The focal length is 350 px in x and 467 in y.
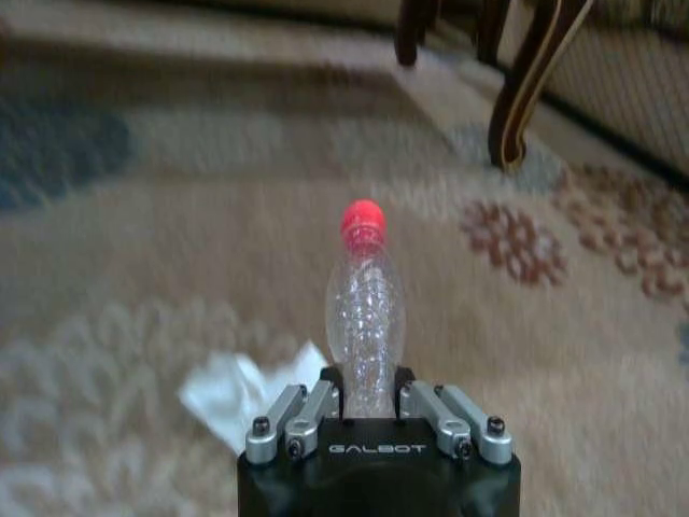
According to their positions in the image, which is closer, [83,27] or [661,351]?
[661,351]

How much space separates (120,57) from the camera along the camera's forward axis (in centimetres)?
99.3

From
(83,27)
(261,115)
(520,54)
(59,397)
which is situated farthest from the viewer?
(83,27)

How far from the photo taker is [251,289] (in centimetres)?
48.3

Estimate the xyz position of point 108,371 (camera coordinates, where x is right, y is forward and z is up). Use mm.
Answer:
(-260, 374, -87)

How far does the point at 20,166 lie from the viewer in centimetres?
59.1

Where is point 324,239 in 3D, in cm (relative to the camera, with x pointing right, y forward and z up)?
(-4.0, 58.0, 3.1)

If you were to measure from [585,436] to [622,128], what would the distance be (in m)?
0.970

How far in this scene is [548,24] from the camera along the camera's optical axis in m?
0.723

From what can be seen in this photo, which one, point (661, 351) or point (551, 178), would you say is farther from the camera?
point (551, 178)

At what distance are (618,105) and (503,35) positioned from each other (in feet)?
2.016

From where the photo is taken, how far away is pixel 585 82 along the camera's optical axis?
115.7 centimetres

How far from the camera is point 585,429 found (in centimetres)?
41.6

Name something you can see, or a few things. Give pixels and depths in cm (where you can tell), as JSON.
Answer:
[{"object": "clear plastic bottle", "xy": [363, 324]}, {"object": "red cap", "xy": [363, 221]}, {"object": "white paper", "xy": [231, 393], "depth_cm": 34.4}]

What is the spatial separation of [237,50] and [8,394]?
1.080 metres

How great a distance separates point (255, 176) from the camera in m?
0.681

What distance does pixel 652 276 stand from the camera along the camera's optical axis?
25.74 inches

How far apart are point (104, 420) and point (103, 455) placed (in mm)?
29
